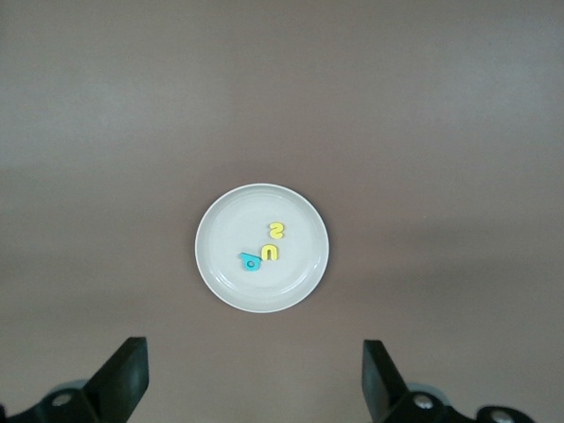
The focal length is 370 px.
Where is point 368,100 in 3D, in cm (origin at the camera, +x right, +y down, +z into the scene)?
(12.6, -16.1, 53.4)

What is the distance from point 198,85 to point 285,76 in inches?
4.97

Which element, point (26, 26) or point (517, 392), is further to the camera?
point (517, 392)

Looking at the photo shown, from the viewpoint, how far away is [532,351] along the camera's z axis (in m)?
0.598

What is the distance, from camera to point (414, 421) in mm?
96

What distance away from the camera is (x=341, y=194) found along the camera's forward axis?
55.5 cm

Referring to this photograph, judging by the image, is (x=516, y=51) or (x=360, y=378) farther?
(x=360, y=378)

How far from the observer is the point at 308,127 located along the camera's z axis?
0.539 m

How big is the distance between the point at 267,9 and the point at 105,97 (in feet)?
0.867

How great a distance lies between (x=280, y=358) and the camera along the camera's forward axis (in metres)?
0.598

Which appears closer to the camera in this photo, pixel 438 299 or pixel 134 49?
pixel 134 49

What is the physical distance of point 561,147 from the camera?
54.6cm

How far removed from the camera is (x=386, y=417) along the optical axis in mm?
100

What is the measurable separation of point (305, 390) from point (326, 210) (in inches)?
12.04

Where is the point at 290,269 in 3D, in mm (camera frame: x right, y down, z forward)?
(12, 89, 567)

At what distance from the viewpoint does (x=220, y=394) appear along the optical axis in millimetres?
608

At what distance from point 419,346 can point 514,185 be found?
0.969 ft

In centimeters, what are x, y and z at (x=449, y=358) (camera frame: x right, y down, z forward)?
(27.6, 24.3, 59.9)

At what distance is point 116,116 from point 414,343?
583mm

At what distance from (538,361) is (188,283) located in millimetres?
591

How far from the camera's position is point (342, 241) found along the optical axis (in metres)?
0.567
